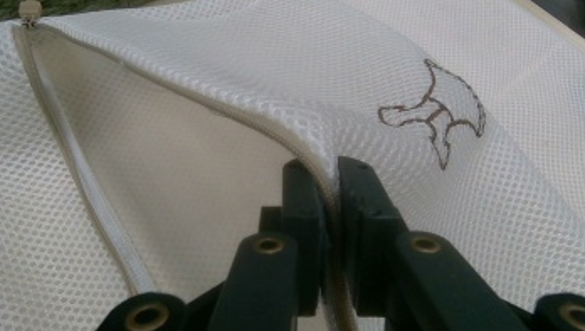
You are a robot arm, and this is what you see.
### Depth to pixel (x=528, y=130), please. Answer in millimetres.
285 millimetres.

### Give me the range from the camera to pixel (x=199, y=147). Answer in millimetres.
218 millimetres.

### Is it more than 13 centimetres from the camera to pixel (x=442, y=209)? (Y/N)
Y.

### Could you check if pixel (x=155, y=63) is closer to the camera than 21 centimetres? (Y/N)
Y.

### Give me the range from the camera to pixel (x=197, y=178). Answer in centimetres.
20.9 centimetres.

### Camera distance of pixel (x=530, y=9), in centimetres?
37.3 centimetres.

